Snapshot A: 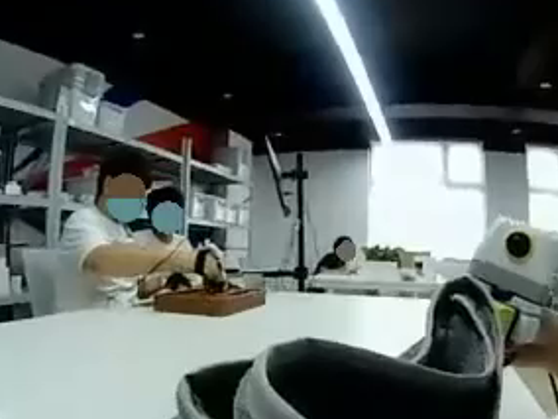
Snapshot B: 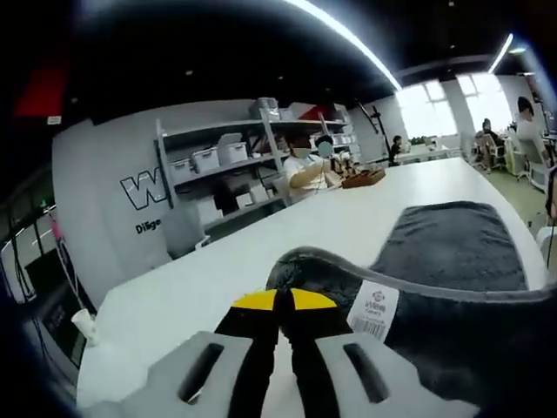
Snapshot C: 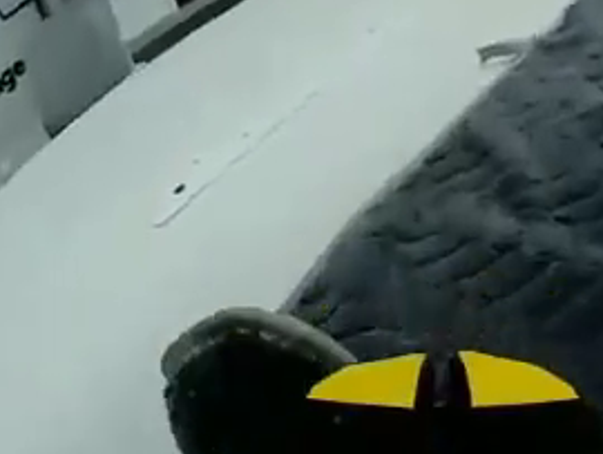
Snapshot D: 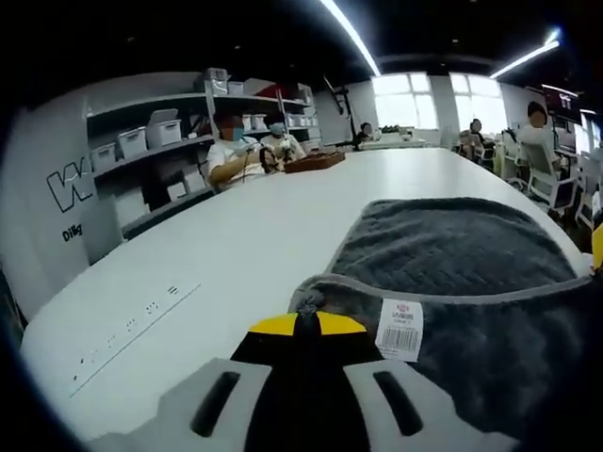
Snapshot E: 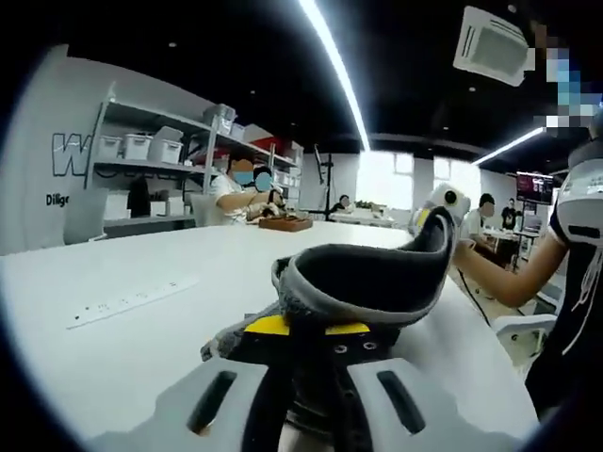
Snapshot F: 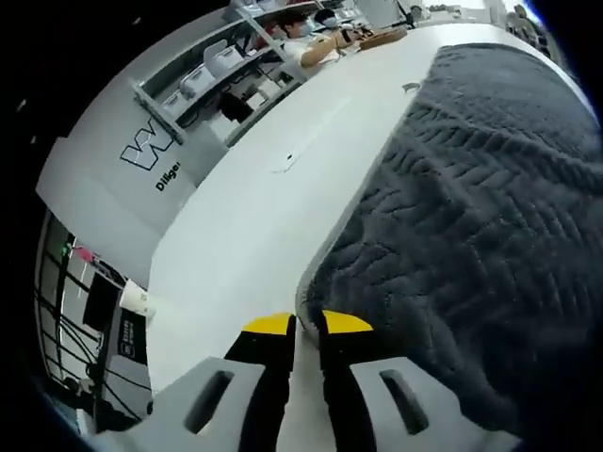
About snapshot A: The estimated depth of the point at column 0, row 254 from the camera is 2.25 m.
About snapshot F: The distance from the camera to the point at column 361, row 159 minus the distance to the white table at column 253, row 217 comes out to -0.06 m.
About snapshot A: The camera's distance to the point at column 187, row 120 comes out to 5.26 m.
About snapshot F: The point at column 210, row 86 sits 1.37 m from the camera.
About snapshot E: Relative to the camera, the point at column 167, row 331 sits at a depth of 0.19 m.
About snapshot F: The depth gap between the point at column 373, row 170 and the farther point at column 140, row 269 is 1.48 m.
